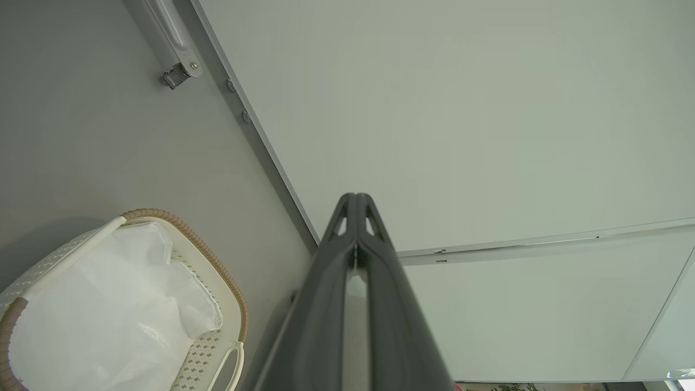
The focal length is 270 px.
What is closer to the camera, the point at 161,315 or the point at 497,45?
the point at 161,315

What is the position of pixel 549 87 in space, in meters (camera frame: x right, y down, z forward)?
(0.447, -0.265, 0.567)

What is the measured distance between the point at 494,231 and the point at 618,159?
0.35 meters

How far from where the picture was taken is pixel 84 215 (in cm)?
40.2

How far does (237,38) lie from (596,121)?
87.1 cm

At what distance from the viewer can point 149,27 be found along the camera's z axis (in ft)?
1.86

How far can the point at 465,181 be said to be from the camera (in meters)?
0.74

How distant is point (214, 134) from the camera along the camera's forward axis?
2.342 ft

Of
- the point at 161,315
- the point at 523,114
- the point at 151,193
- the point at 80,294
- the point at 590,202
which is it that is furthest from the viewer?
the point at 590,202

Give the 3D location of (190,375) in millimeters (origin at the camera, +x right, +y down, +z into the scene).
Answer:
(-276, 295, 437)

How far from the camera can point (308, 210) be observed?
0.87 m

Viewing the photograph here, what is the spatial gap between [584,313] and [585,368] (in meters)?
0.41

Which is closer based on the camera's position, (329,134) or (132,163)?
(132,163)

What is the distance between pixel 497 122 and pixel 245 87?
2.103ft

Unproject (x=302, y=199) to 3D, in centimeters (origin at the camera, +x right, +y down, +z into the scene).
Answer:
(-14.9, -2.3, 84.7)

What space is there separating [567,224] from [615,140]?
260 millimetres

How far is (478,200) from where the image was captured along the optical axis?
0.76 meters

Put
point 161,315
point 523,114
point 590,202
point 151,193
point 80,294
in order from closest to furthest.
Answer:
point 80,294 < point 161,315 < point 151,193 < point 523,114 < point 590,202

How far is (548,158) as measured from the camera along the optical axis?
0.66 meters

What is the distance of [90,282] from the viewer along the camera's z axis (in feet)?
1.12

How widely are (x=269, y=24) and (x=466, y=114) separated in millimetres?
511

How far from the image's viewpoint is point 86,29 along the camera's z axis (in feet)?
1.45

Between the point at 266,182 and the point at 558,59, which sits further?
the point at 266,182
